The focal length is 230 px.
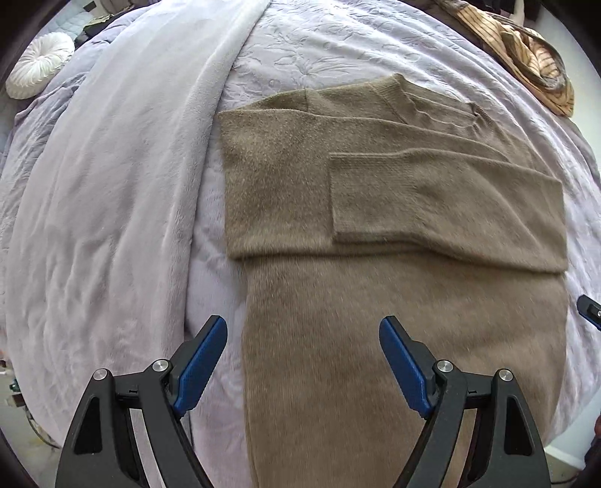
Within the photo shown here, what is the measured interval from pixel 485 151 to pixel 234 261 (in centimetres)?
29.5

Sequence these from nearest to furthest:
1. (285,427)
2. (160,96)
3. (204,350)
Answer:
(204,350) → (285,427) → (160,96)

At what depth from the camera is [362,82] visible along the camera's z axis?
0.672 ft

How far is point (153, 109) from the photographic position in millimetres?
200

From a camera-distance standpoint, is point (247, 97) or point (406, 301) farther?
point (247, 97)

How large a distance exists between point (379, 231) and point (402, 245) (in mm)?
23

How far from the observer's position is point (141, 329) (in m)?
0.16

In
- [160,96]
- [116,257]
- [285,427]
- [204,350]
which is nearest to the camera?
[204,350]

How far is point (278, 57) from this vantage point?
21.5 cm

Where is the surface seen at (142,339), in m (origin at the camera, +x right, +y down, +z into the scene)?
(-0.138, 0.074, 0.156)

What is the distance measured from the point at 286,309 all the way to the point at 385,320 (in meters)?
0.08

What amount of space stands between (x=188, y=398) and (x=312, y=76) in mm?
297

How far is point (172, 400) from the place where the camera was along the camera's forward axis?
55mm

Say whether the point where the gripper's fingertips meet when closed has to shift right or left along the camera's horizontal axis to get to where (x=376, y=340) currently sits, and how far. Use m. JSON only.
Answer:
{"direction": "right", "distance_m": 0.055}

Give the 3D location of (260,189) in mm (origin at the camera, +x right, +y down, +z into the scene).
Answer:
(-34, -53, 181)

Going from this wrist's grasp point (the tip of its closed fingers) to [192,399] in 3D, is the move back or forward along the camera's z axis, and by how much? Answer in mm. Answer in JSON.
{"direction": "back", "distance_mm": 67}

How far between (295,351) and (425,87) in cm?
32.1

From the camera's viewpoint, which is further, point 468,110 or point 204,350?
point 468,110

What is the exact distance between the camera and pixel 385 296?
0.17 meters

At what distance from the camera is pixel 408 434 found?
0.14 metres

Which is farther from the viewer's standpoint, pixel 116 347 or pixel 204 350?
pixel 116 347

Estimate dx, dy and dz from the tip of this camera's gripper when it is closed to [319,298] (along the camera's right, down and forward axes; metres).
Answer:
(0.013, -0.002, 0.034)

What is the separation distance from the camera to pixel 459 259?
167 millimetres

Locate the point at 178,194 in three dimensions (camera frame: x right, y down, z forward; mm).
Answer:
(-107, -52, 177)

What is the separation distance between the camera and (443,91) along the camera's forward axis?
198mm

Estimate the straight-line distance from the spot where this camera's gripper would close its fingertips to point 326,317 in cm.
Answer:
3.7

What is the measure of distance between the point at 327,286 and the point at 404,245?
0.07 m
